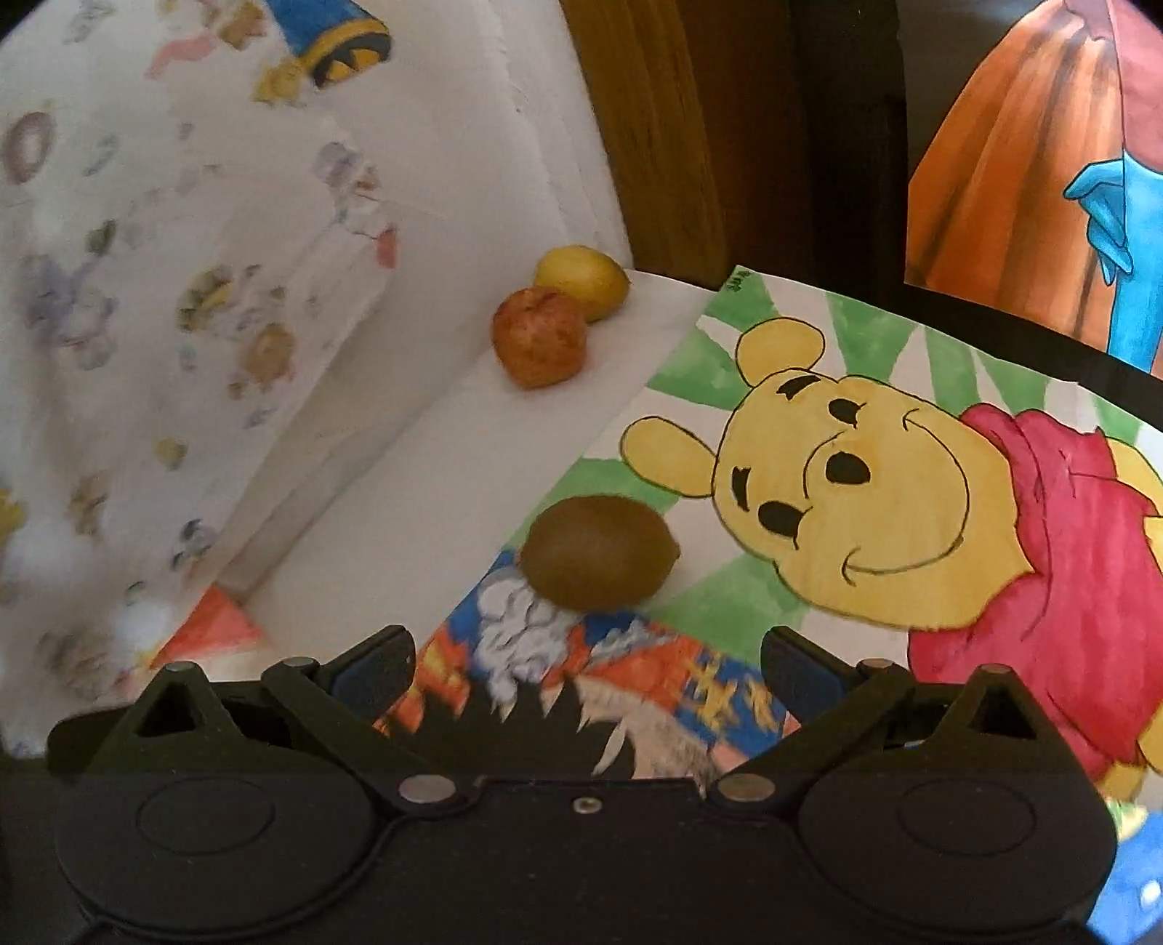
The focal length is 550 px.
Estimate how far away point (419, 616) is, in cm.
26.2
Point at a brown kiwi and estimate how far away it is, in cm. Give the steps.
Pixel: (595, 552)
Opposite edges: (530, 527), (664, 579)
Apparent size = √((664 − 530)² + (579 − 527)²) = 144 px
Real size ≈ 5.8 cm
Distance = focal length × real size ÷ apparent size = 550 × 5.8 ÷ 144 = 22.2 cm
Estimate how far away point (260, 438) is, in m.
0.251
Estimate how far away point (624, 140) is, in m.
0.304
